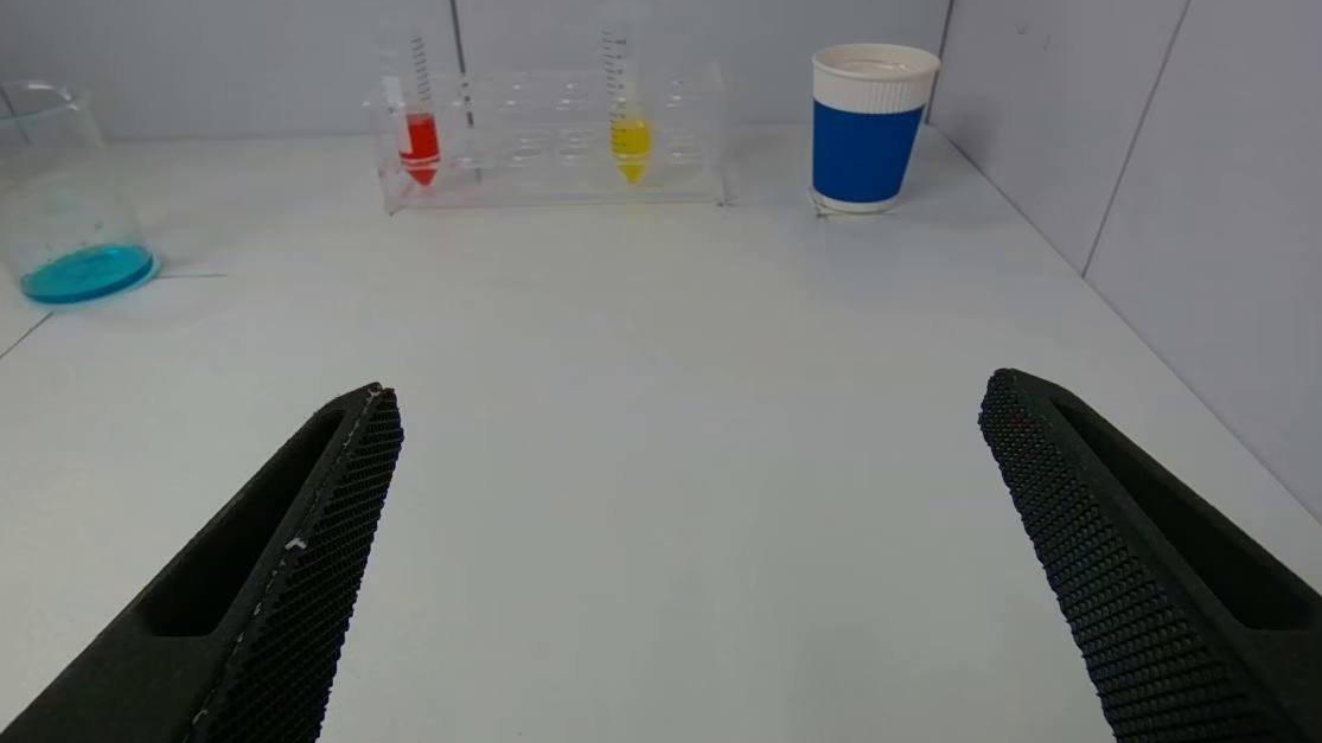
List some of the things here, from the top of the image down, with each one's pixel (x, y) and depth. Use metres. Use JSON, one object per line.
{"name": "tube with red liquid", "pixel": [407, 83], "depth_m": 0.499}
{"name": "blue paper cup", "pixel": [870, 100], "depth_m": 0.453}
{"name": "tube with yellow liquid", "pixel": [631, 128], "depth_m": 0.520}
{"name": "clear test tube rack", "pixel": [530, 138], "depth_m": 0.585}

